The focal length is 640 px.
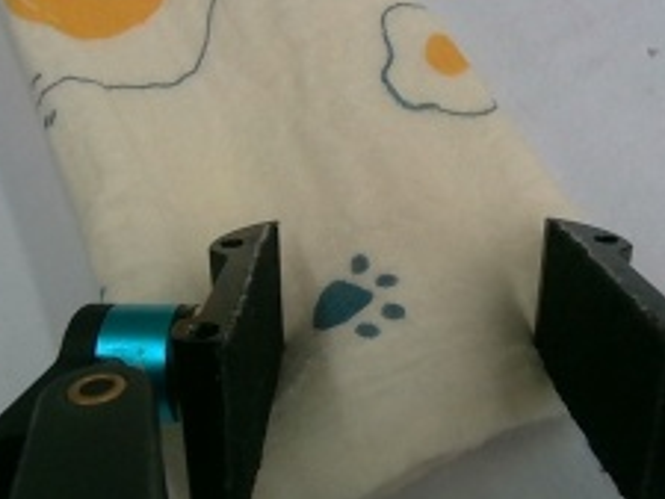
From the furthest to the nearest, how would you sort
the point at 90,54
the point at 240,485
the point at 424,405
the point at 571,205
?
the point at 90,54, the point at 571,205, the point at 424,405, the point at 240,485

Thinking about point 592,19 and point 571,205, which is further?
point 592,19

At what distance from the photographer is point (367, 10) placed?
0.450 ft

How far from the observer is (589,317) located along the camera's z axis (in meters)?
0.080

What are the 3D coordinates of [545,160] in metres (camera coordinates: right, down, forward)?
(0.040, -0.017, 0.119)

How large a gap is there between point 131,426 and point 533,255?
6.8 centimetres

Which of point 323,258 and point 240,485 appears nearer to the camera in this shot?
point 240,485

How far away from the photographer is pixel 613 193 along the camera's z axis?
4.77 inches

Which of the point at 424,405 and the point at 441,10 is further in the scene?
the point at 441,10

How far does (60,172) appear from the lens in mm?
125

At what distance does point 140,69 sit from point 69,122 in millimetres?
19

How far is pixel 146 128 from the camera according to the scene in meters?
0.126

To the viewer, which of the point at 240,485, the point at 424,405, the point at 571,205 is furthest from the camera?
the point at 571,205

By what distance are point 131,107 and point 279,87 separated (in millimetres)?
30

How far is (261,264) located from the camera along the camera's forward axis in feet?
0.287

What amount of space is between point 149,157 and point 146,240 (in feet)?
0.066

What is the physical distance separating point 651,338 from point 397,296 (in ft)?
0.136

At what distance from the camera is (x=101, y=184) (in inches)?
4.59

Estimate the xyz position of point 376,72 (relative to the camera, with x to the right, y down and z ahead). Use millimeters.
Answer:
(9, -35, 126)

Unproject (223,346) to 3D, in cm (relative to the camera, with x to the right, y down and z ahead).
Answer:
(-1.1, 1.0, 6.7)

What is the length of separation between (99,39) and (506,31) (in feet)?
0.295

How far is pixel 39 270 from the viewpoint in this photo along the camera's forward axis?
122mm

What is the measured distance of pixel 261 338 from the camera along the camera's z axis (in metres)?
0.084
